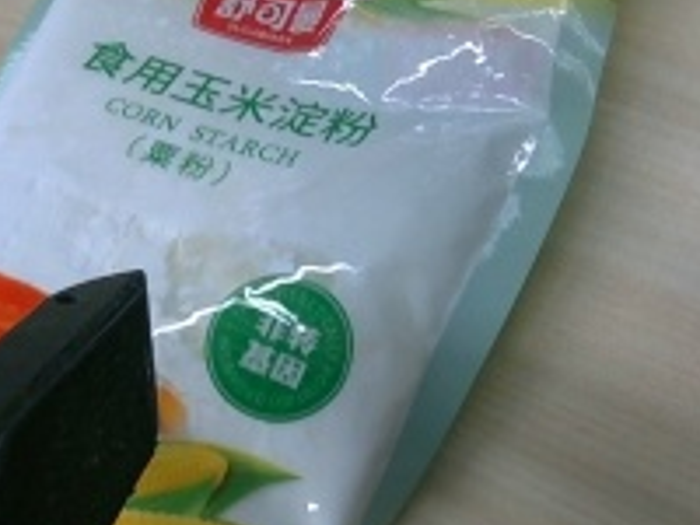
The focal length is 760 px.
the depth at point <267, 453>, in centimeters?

About 12.9 centimeters.

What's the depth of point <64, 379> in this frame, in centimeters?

7.5 centimeters, roughly.

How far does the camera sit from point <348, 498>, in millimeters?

Looks like 130 millimeters.

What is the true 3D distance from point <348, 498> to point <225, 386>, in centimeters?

My estimate is 2.8 centimeters.

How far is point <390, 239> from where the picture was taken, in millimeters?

It's about 142 millimeters away.

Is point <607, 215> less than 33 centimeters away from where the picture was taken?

yes

